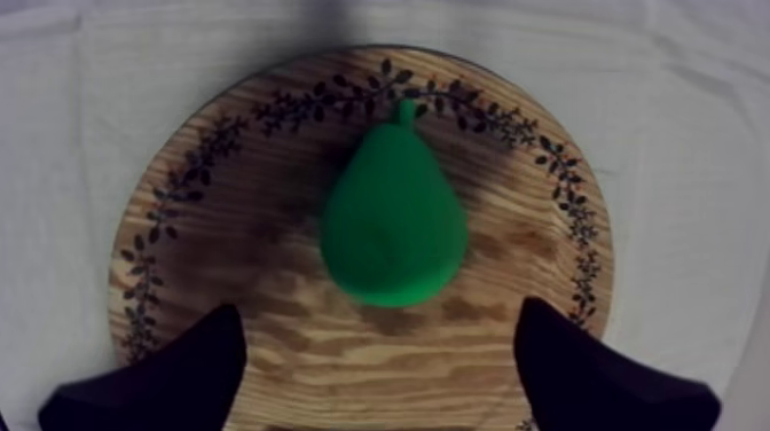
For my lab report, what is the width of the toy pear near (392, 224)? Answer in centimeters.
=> 5.9
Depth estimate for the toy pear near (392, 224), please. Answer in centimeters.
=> 17.2
